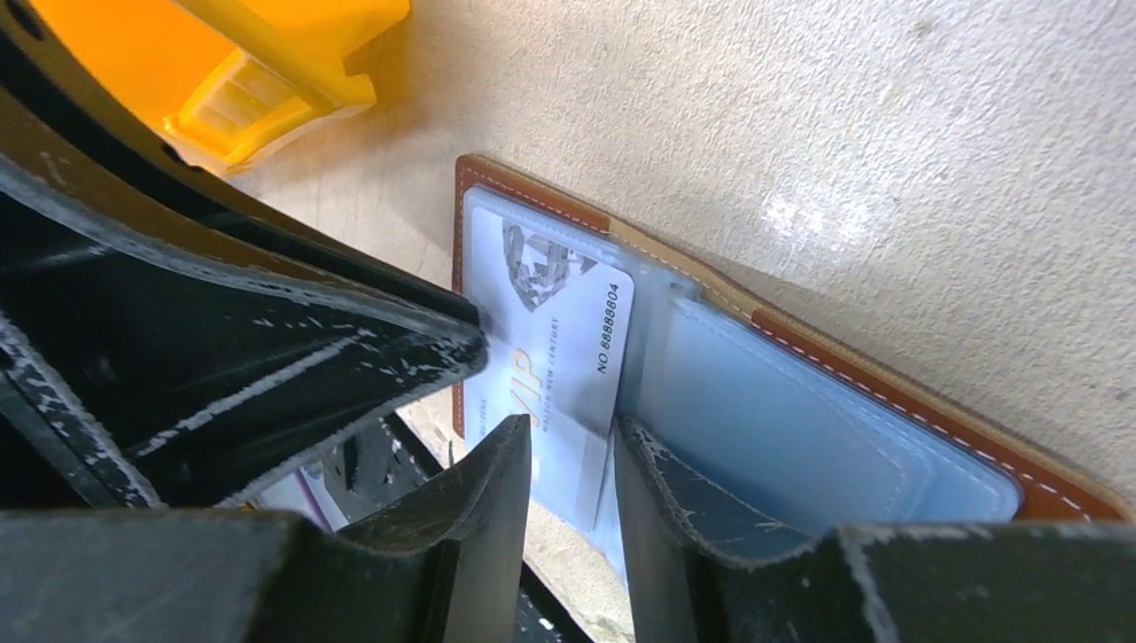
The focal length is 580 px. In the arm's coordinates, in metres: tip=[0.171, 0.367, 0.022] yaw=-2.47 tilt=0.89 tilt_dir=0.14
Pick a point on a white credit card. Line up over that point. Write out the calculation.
White credit card: at (549, 298)
Going straight down, the gripper lands at: (588, 424)
Error right in the picture ≈ -0.013 m
Error up in the picture ≈ 0.032 m
Picture right, in the arm's axes = (cos(yaw), sin(yaw)) = (cos(-2.47), sin(-2.47)) = (-0.783, -0.622)
Picture up, in the arm's axes = (-sin(yaw), cos(yaw)) = (0.622, -0.783)
Move = error right × picture right + error up × picture up = -0.013 × (-0.783, -0.622) + 0.032 × (0.622, -0.783) = (0.030, -0.017) m
Goal = tip + move = (0.171, 0.367) + (0.030, -0.017) = (0.201, 0.350) m
Distance to move = √(0.030² + (-0.017)²) = 0.034 m
Lined up before the move (within 0.02 m)? 0.034 ≥ 0.02, so no
